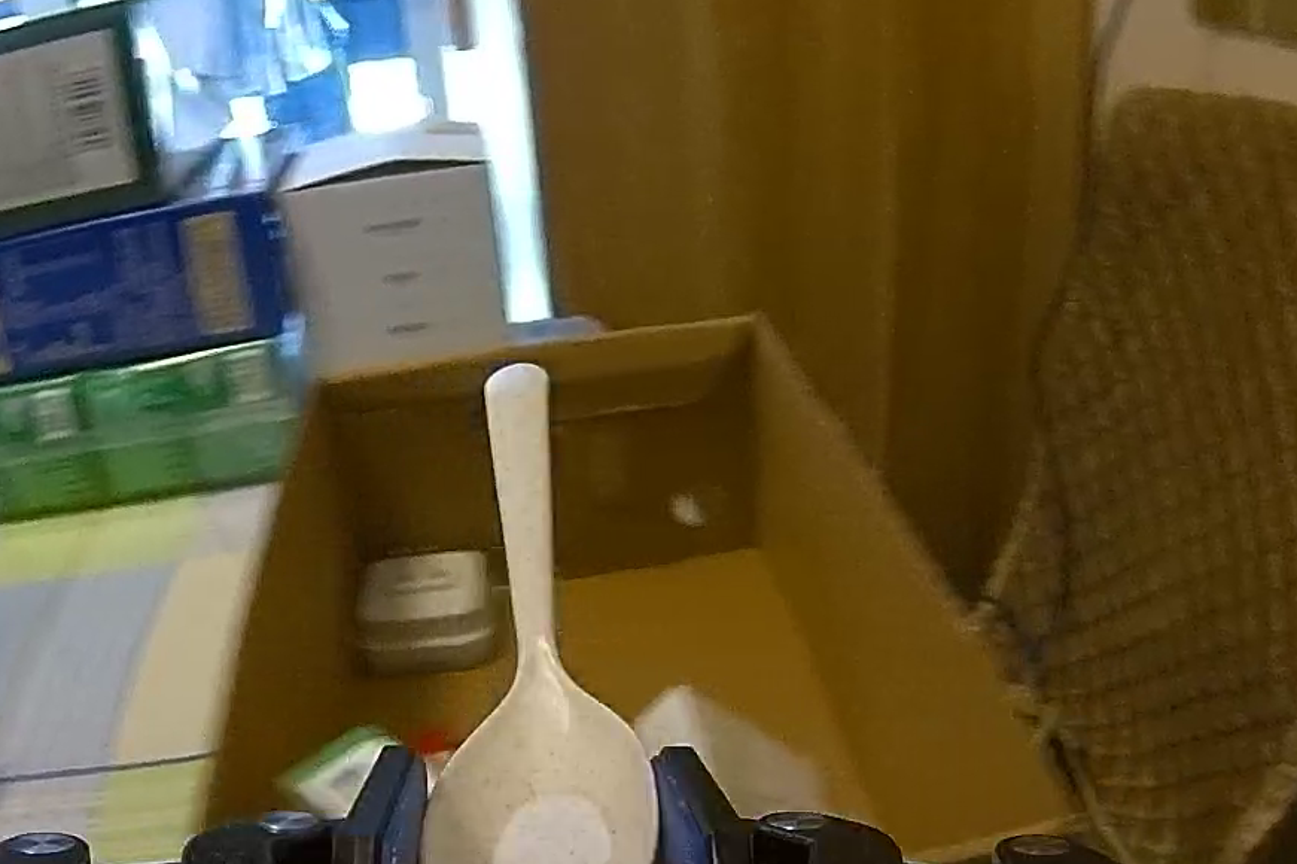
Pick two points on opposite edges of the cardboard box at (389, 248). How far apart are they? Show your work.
Real span ~ 12.1 cm
Edges: (292, 261), (495, 234)
Span in the image = sqrt((495 - 292)**2 + (261 - 234)**2) = 205 px
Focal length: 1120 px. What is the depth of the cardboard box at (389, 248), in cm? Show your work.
Distance from the camera = focal length * real span / span in the image = 1120 * 12.1 / 205 = 66.1 cm
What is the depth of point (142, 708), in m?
0.505
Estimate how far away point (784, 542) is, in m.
0.507
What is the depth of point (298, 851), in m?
0.100
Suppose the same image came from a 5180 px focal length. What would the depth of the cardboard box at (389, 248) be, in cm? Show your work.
Distance from the camera = focal length * real span / span in the image = 5180 * 12.1 / 205 = 305.7 cm
